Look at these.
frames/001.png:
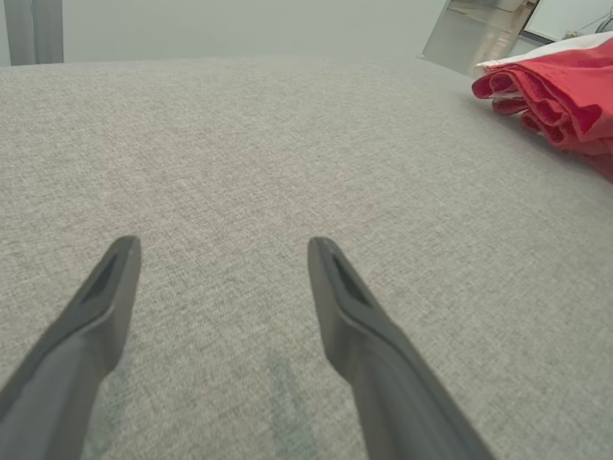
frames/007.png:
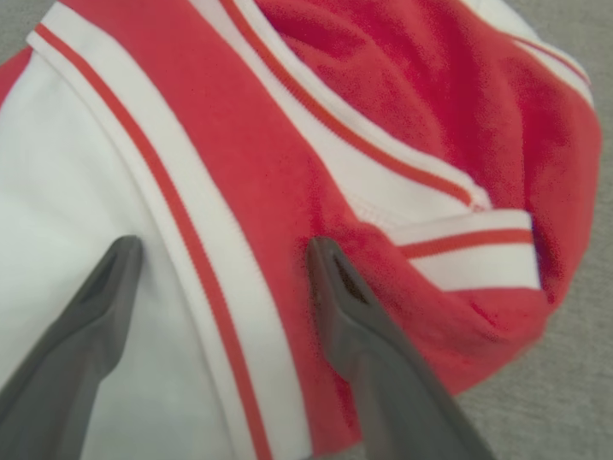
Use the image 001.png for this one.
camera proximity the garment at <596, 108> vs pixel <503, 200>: pixel <503, 200>
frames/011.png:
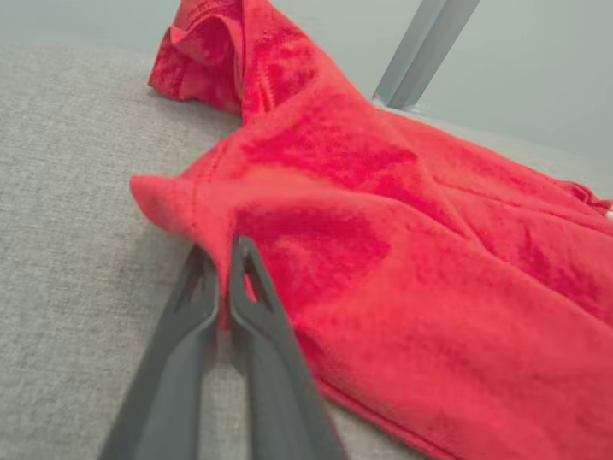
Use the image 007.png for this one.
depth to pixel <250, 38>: 12.2 cm
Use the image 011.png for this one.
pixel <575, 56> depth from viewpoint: 64.5 cm
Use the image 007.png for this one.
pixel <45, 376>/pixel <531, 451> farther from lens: pixel <531, 451>
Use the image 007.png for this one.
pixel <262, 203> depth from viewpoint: 10.2 cm
